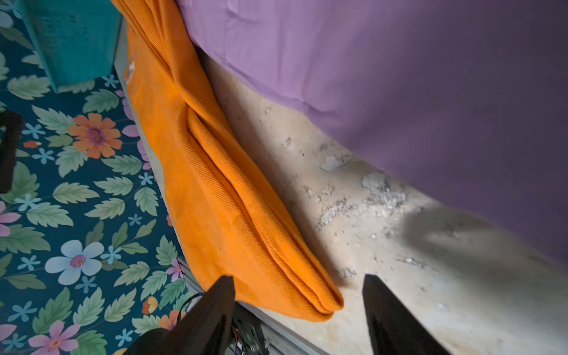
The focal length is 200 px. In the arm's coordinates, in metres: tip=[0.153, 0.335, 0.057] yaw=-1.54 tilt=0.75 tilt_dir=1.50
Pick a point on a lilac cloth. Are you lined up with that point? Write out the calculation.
Lilac cloth: pixel (432, 84)
Going straight down, the gripper lands at: (344, 233)
Offset right in the picture ≈ 0.029 m
Offset up in the picture ≈ 0.084 m
Picture right, in the arm's axes = (cos(yaw), sin(yaw)) = (cos(-1.54), sin(-1.54)) = (0.031, -1.000)
Picture up, in the arm's axes = (-sin(yaw), cos(yaw)) = (1.000, 0.031)
Move = offset right × picture right + offset up × picture up = 0.029 × (0.031, -1.000) + 0.084 × (1.000, 0.031) = (0.085, -0.026) m
Target = tip + move = (0.153, 0.335) + (0.085, -0.026) = (0.238, 0.309) m
Distance to move = √(0.085² + (-0.026)²) = 0.089 m
Lined up (within 0.02 m)? 0.089 ≥ 0.02, so no
